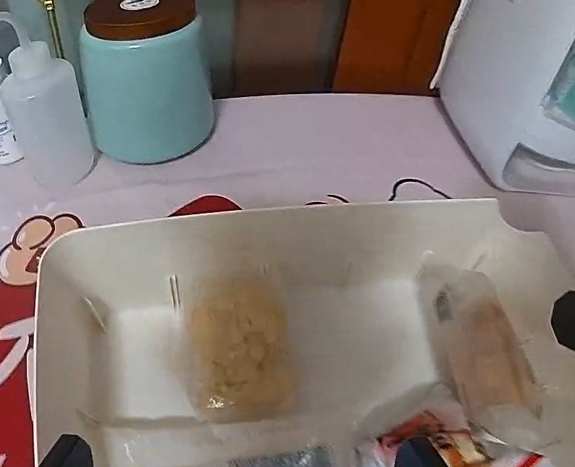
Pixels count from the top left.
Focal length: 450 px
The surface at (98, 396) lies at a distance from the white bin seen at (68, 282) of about 72 mm.
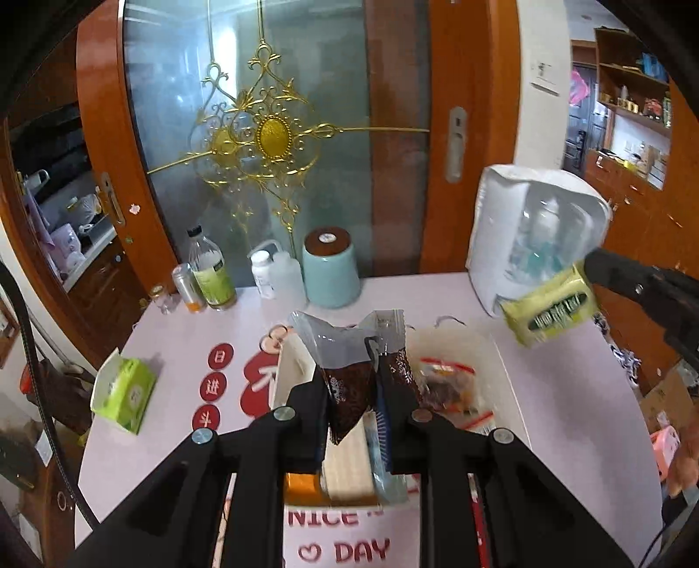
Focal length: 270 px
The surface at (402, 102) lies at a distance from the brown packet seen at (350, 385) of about 503 mm.
